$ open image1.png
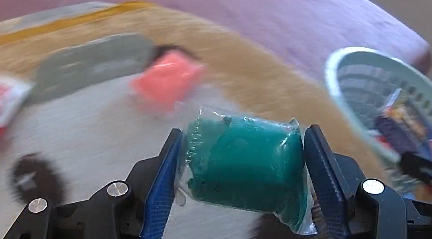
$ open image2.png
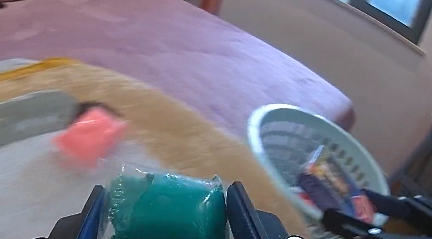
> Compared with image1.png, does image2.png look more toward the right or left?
right
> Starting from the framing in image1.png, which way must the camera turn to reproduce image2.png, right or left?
right
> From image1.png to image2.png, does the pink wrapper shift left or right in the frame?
left
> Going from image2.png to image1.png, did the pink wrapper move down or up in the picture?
up
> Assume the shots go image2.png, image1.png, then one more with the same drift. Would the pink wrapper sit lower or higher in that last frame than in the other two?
higher
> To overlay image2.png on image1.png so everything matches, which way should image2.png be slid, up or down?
up
